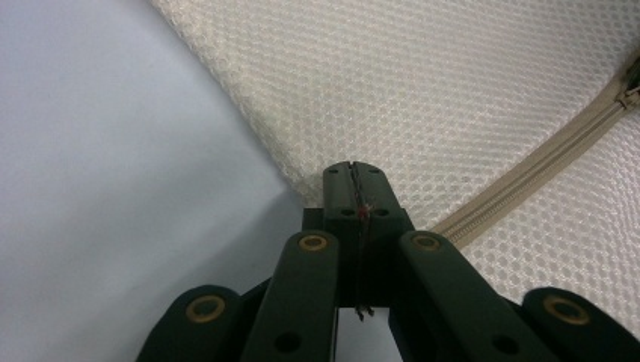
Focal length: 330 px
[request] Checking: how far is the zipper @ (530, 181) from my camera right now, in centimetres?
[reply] The camera is 11.5 cm from the zipper @ (530, 181).
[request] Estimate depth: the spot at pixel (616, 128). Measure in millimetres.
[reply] Maybe 135 mm.
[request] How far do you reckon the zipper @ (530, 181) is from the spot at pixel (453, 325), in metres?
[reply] My estimate is 0.089 m.
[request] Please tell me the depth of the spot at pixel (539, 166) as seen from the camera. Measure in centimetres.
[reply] About 11.7 cm.
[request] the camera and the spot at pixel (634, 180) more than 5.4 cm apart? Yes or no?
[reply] Yes.
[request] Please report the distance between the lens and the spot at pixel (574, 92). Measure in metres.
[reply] It's roughly 0.136 m from the lens.
